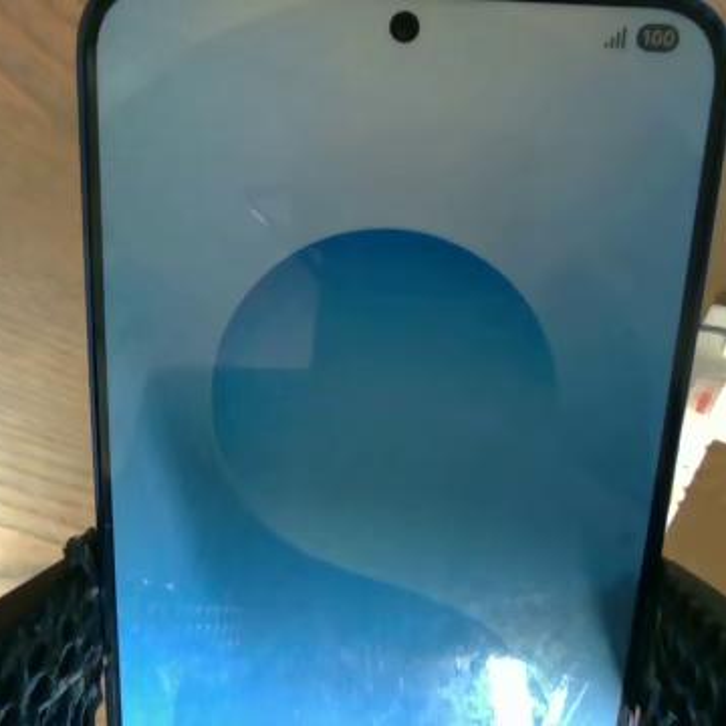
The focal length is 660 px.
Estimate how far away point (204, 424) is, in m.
0.08
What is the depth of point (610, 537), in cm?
8.4
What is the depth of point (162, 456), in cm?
8.4
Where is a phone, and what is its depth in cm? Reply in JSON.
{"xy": [402, 180], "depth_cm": 7.4}
